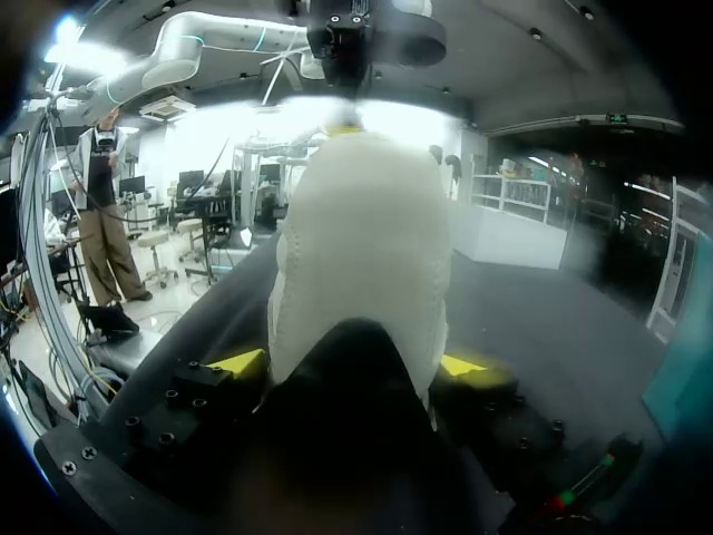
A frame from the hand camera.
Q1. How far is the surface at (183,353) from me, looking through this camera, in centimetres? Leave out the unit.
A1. 12.5

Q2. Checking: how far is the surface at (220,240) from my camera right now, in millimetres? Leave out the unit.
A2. 1804

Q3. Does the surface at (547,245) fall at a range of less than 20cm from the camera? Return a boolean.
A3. False

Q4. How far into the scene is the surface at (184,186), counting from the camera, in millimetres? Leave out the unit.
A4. 3847

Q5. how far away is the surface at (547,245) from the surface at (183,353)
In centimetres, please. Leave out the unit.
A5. 62.6

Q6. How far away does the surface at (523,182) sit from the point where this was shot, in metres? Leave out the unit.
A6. 2.800

